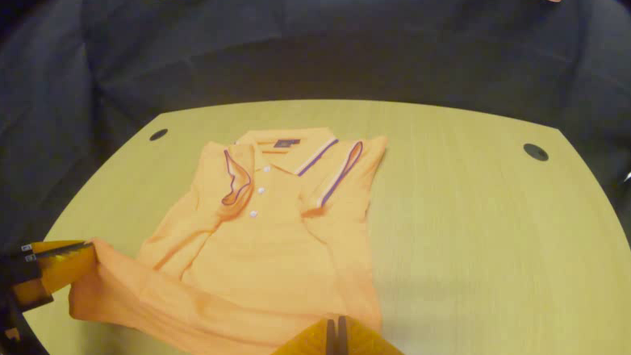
(1) If I'm looking through this camera, how far away is the collar?
Solution: 15.8 inches
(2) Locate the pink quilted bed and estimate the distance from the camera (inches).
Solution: Not in view
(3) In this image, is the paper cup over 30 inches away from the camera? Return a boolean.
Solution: Paper cup not visible
